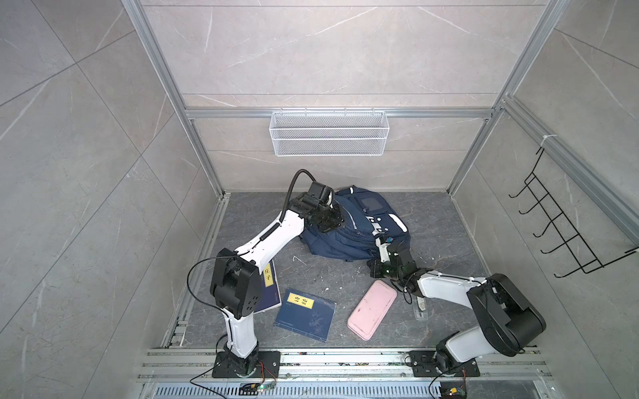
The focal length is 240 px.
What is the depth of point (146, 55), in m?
0.767
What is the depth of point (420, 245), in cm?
103.1
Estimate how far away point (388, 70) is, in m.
0.831
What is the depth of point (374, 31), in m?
0.744
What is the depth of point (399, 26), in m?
0.740
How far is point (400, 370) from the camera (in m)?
0.743
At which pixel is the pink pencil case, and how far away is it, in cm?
(367, 315), 82.6 cm
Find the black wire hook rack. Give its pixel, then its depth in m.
(570, 240), 0.645 m
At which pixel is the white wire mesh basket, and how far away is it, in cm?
(306, 128), 93.8 cm
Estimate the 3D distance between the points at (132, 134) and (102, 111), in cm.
9.5
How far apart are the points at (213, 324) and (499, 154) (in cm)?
123.8
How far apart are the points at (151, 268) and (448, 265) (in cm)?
107.4
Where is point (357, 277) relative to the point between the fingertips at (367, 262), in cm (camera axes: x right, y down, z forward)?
-3.9, 5.9, 0.4
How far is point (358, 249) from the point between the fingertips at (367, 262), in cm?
8.6
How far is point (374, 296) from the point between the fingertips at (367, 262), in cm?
12.7
